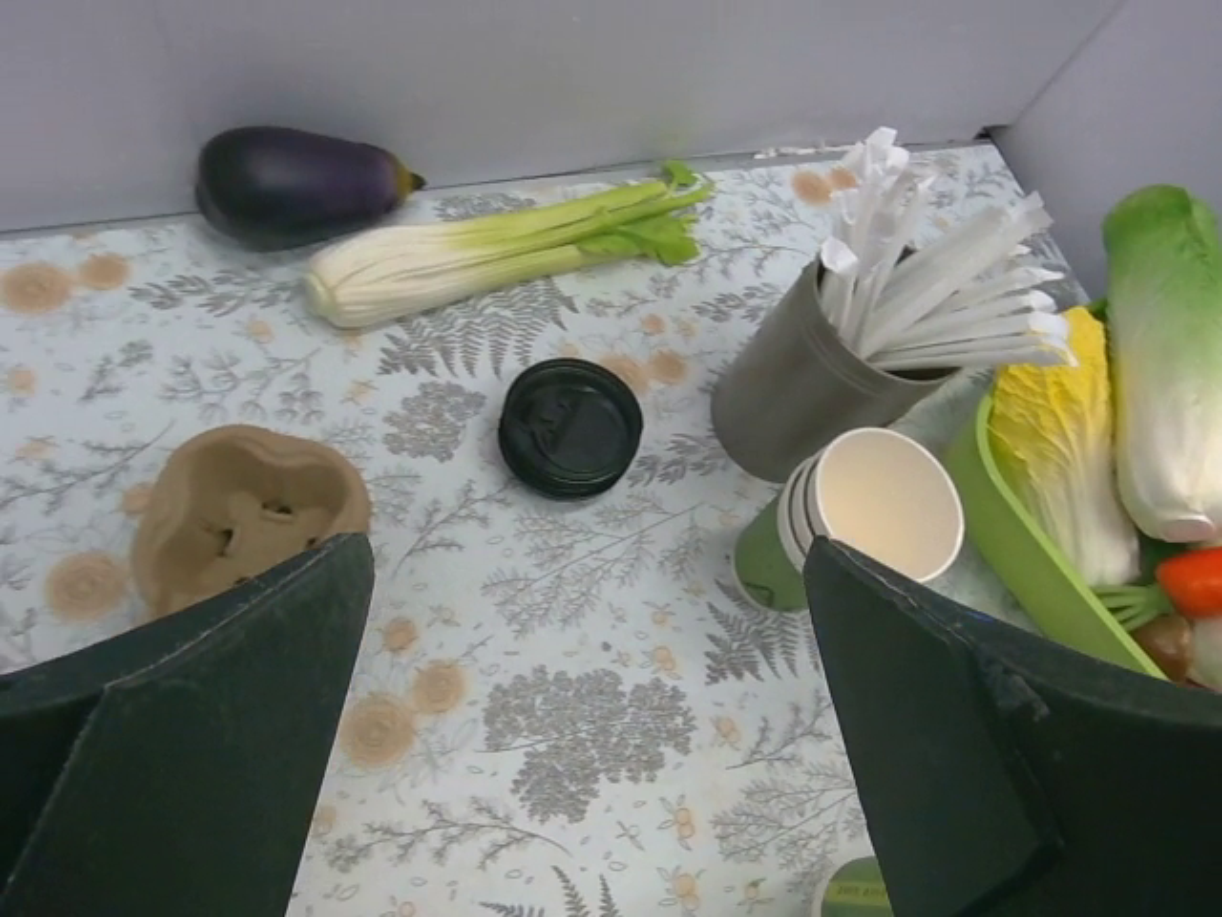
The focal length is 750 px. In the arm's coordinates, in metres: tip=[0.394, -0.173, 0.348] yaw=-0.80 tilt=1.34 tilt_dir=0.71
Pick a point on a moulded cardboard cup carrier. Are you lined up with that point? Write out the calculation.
Moulded cardboard cup carrier: pixel (249, 514)
Where the gripper would land if lowered vertically: (441, 732)
Error right in the image ≈ -0.121 m
Error up in the image ≈ 0.108 m
Image right, in the arm's axes = (cos(yaw), sin(yaw)) = (cos(-0.80), sin(-0.80)) = (0.697, -0.717)
Image up, in the arm's axes = (-sin(yaw), cos(yaw)) = (0.717, 0.697)
Move = error right × image right + error up × image up = -0.121 × (0.697, -0.717) + 0.108 × (0.717, 0.697) = (-0.007, 0.162) m
Goal = tip + move = (0.394, -0.173) + (-0.007, 0.162) = (0.387, -0.011) m
Distance to move = √((-0.007)² + 0.162²) = 0.162 m
Lined up (within 0.02 m)? 0.162 ≥ 0.02, so no
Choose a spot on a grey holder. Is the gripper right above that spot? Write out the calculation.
Grey holder: pixel (791, 392)
Where the gripper would land if lowered vertically: (441, 732)
Error right in the image ≈ 0.187 m
Error up in the image ≈ 0.199 m
Image right, in the arm's axes = (cos(yaw), sin(yaw)) = (cos(-0.80), sin(-0.80)) = (0.697, -0.717)
Image up, in the arm's axes = (-sin(yaw), cos(yaw)) = (0.717, 0.697)
Move = error right × image right + error up × image up = 0.187 × (0.697, -0.717) + 0.199 × (0.717, 0.697) = (0.273, 0.005) m
Goal = tip + move = (0.394, -0.173) + (0.273, 0.005) = (0.667, -0.168) m
Distance to move = √(0.273² + 0.005²) = 0.273 m
Lined up (within 0.02 m)? 0.273 ≥ 0.02, so no
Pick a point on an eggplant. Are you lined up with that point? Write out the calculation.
Eggplant: pixel (296, 182)
Where the gripper would land if lowered vertically: (441, 732)
Error right in the image ≈ -0.131 m
Error up in the image ≈ 0.322 m
Image right, in the arm's axes = (cos(yaw), sin(yaw)) = (cos(-0.80), sin(-0.80)) = (0.697, -0.717)
Image up, in the arm's axes = (-sin(yaw), cos(yaw)) = (0.717, 0.697)
Move = error right × image right + error up × image up = -0.131 × (0.697, -0.717) + 0.322 × (0.717, 0.697) = (0.140, 0.318) m
Goal = tip + move = (0.394, -0.173) + (0.140, 0.318) = (0.534, 0.145) m
Distance to move = √(0.140² + 0.318²) = 0.347 m
Lined up (within 0.02 m)? 0.347 ≥ 0.02, so no
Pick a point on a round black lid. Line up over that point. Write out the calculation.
Round black lid: pixel (571, 426)
Where the gripper would land if lowered vertically: (441, 732)
Error right in the image ≈ 0.064 m
Error up in the image ≈ 0.190 m
Image right, in the arm's axes = (cos(yaw), sin(yaw)) = (cos(-0.80), sin(-0.80)) = (0.697, -0.717)
Image up, in the arm's axes = (-sin(yaw), cos(yaw)) = (0.717, 0.697)
Move = error right × image right + error up × image up = 0.064 × (0.697, -0.717) + 0.190 × (0.717, 0.697) = (0.181, 0.087) m
Goal = tip + move = (0.394, -0.173) + (0.181, 0.087) = (0.575, -0.086) m
Distance to move = √(0.181² + 0.087²) = 0.201 m
Lined up to begin with (within 0.02 m)? 0.201 ≥ 0.02, so no
